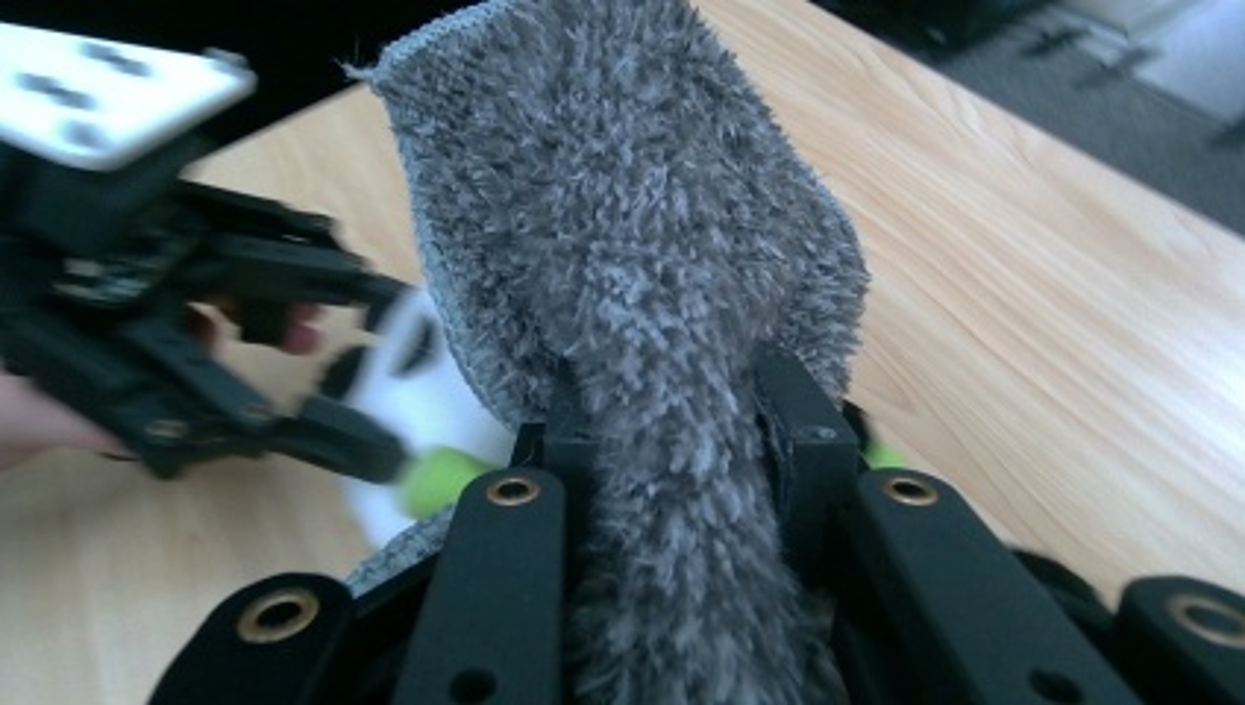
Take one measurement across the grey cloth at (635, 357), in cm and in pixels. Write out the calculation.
Real span ~ 7.1 cm
Endpoints: (492, 410), (864, 273)
Span in pixels = sqrt((864 - 492)**2 + (410 - 273)**2) = 396 px
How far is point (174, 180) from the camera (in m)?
0.180
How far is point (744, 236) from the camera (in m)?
0.105
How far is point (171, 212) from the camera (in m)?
0.204
